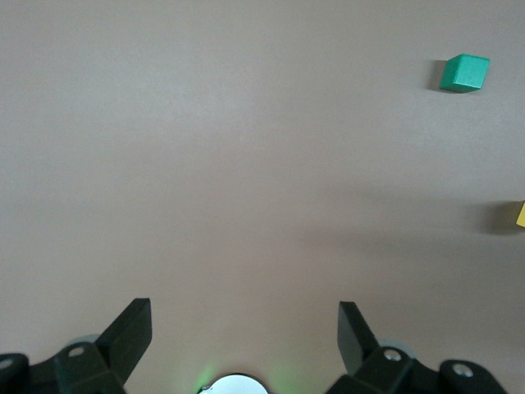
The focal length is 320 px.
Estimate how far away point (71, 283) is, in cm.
69.6
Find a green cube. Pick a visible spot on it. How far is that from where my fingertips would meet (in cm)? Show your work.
Where the fingertips would meet: at (244, 320), depth ≈ 16.4 cm
Green cube: at (465, 70), depth ≈ 52.9 cm
Forward = object depth - fingertip depth = 52.9 - 16.4 = 36.5 cm
Right of the fingertips ≈ 34.7 cm
Down from the fingertips ≈ -28.1 cm
Total distance = √(forward² + right² + down²) = √(36.5² + 34.7² + (-28.1)²) = 57.7 cm
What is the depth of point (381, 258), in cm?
65.1
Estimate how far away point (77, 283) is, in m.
0.695
